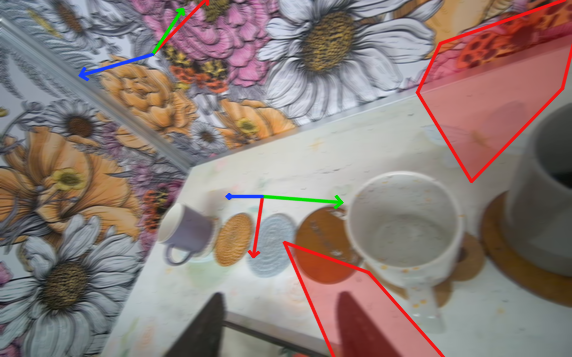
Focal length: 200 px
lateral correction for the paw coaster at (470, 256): Right.
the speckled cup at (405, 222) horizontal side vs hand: Right.
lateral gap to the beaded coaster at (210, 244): 15.3 centimetres left.
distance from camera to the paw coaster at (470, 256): 21.1 centimetres.
